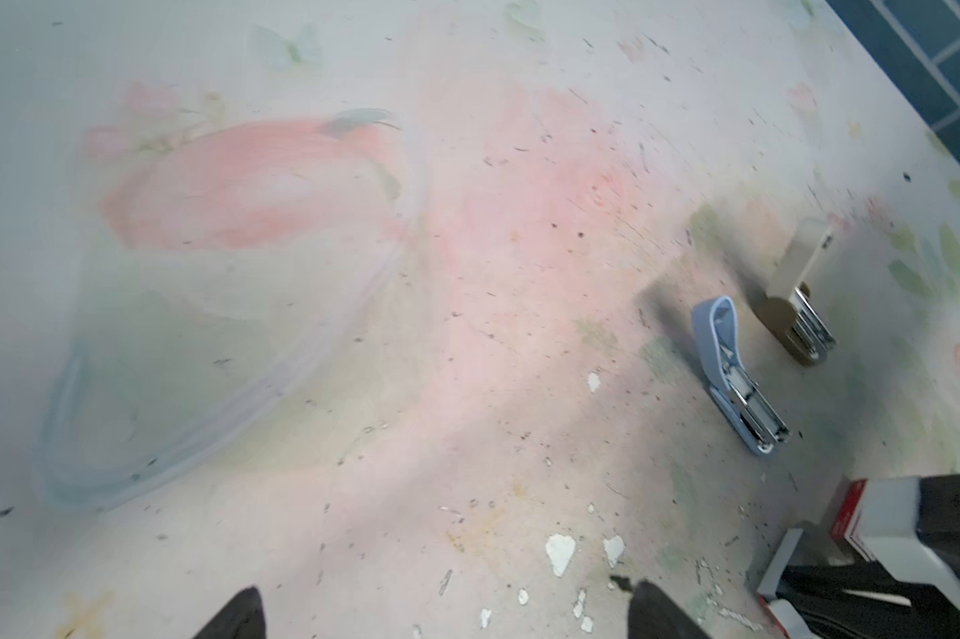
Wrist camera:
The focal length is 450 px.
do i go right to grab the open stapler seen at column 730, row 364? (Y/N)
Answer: Y
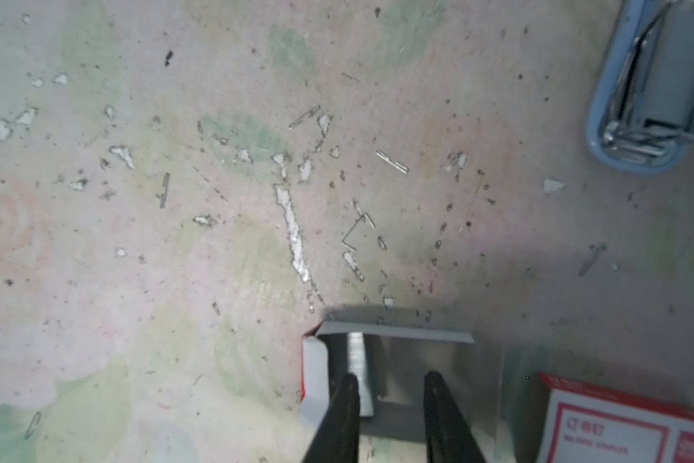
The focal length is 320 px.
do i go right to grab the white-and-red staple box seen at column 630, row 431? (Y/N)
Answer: Y
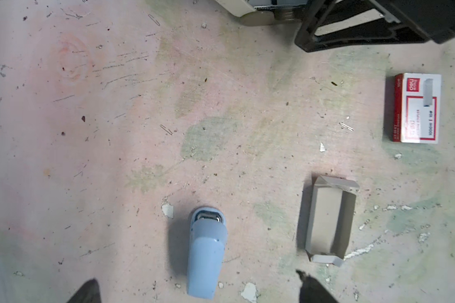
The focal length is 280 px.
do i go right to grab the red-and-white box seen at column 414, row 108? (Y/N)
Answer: Y
